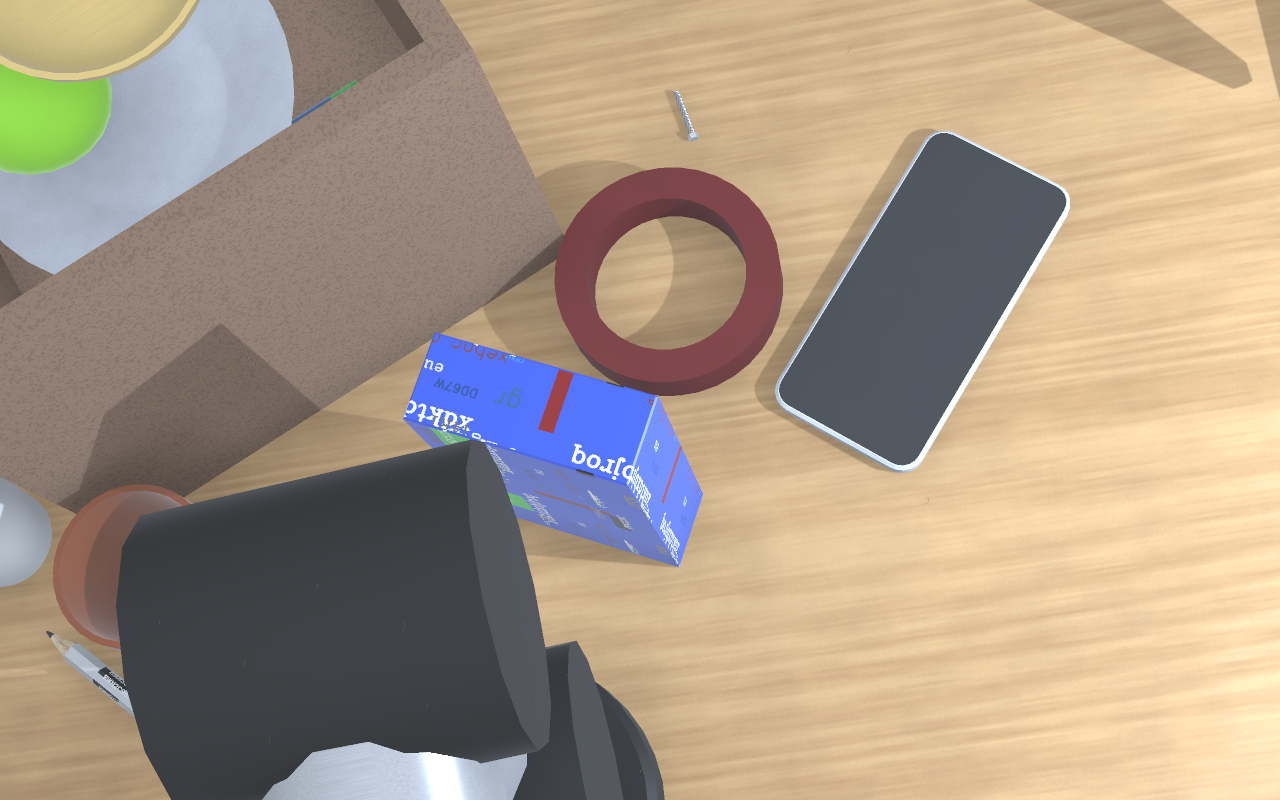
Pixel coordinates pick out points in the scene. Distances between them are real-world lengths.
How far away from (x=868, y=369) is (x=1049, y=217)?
0.113 metres

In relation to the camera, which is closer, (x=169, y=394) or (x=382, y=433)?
(x=169, y=394)

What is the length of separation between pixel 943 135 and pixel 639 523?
26.0 centimetres

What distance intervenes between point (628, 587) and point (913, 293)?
0.633ft

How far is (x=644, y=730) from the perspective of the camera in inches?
32.31

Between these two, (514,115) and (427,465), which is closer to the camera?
(427,465)

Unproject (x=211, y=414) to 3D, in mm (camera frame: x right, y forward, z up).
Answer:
(-195, 820, -7)

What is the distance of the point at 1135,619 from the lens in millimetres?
805

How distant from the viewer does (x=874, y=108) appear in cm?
88.7

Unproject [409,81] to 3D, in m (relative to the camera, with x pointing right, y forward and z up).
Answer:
(-0.087, 0.678, 0.120)

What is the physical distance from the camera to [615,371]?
33.20 inches

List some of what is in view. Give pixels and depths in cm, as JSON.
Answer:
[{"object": "bolt", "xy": [686, 118], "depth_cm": 89.5}, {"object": "box", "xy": [563, 445], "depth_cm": 68.2}]

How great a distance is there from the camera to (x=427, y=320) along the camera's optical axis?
864 millimetres

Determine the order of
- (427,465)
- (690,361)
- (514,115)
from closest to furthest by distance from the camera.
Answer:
(427,465)
(690,361)
(514,115)

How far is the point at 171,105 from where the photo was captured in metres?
0.841

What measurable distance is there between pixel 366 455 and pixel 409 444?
0.071 ft

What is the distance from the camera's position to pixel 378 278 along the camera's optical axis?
79.7 centimetres

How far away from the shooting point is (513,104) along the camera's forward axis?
2.999ft
